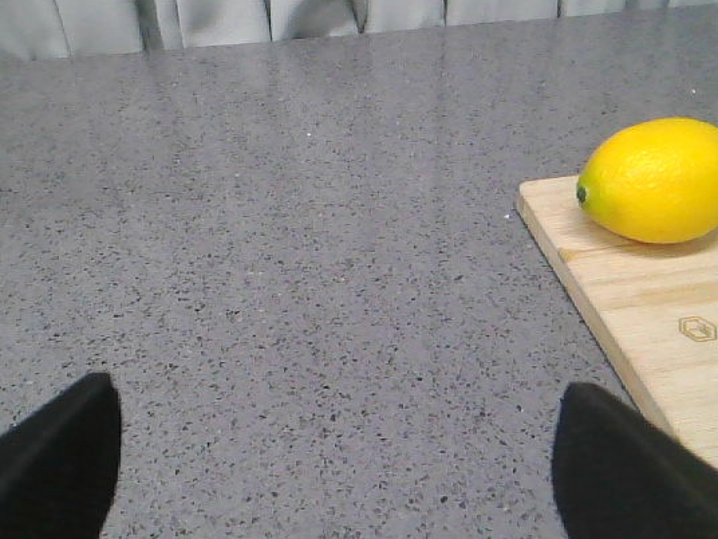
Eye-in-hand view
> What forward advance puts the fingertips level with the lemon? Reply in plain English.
In the pointing direction, the distance still to close between the jaws and the lemon is 213 mm.
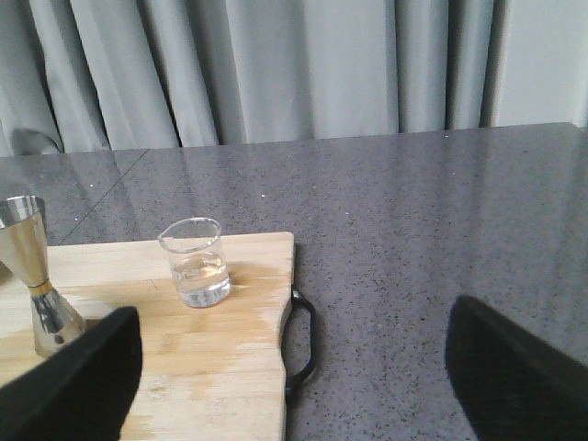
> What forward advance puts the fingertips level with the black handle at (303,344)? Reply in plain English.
In the pointing direction, the distance still to close between the jaws and the black handle at (303,344) is 191 mm.
